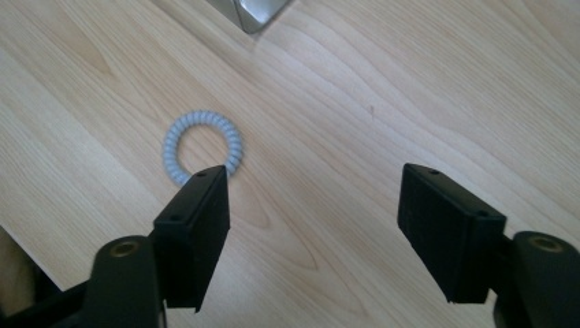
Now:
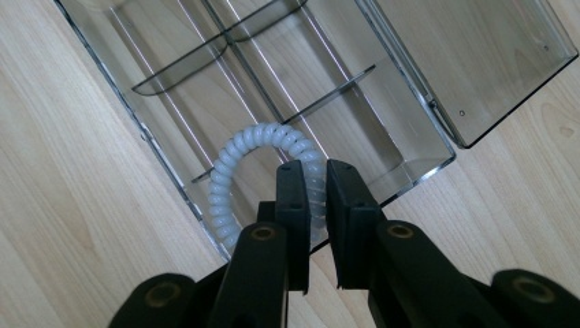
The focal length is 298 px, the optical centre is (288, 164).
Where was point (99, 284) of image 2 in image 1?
[120, 99]
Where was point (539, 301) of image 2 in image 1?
on the gripper
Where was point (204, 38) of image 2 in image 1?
out of view
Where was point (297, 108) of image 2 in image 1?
out of view
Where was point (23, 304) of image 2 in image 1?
[61, 131]
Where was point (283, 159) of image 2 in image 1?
out of view
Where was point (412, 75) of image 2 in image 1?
out of view
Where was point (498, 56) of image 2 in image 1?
out of view
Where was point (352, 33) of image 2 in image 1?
out of view
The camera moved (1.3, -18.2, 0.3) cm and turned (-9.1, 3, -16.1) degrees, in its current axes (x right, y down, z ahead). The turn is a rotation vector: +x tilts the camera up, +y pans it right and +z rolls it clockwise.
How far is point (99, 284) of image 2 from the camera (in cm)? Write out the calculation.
Match in image 1: (120, 99)
Lens distortion: small
Corrected for the turn = (120, 99) rotated by (9.1, -3, 16.1) degrees = (122, -7)
Shift in y = -7 - 284 = -291 px
Pixels from centre = -7 - 164 = -171 px
Depth = (focal length × move down - pixels from centre × move ahead) / shift = (298 × (-18.2) - (-171) × 0.3) / (-291) = (-5423.6 - (-51.3)) / (-291) = -5372.3 / (-291) = 18.5 cm
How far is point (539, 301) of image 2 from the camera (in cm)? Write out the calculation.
Match in image 1: it moves with the camera, so can't triangulate
Depth ≈ 5.2 cm
